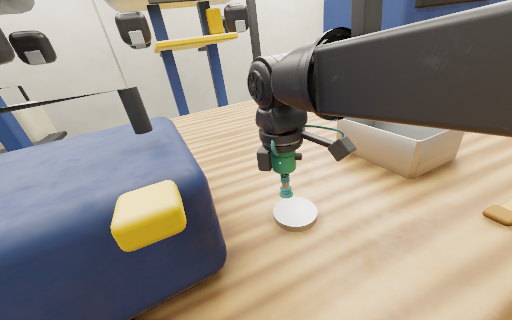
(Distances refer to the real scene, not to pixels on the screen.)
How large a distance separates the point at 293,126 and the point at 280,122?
0.072ft

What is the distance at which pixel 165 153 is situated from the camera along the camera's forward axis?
274 mm

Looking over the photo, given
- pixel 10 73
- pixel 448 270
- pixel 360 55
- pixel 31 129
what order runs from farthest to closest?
pixel 10 73 → pixel 31 129 → pixel 448 270 → pixel 360 55

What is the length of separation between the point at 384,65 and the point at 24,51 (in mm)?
3156

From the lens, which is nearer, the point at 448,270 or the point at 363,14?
the point at 363,14

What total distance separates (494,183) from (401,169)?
15.4cm

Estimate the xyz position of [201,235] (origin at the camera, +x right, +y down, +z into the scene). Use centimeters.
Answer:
(-6.5, 9.1, 25.6)

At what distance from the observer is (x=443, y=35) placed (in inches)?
4.30

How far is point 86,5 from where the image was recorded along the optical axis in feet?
10.724

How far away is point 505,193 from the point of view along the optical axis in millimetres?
379

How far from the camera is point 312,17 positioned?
481.8cm

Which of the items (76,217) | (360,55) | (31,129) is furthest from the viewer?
(31,129)

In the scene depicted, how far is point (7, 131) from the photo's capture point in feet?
6.276

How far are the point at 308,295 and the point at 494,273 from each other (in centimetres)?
23.3

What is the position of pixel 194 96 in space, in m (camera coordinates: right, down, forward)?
(-1.277, -1.318, 4.418)

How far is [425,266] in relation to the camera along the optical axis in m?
0.284

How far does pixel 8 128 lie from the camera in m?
1.908

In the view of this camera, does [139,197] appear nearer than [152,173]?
Yes

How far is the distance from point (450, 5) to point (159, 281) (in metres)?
1.550

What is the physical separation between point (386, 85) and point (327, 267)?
0.257m

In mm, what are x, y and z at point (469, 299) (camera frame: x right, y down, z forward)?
(245, 160, 245)

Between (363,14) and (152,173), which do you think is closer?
(363,14)

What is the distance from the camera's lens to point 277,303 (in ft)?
0.877
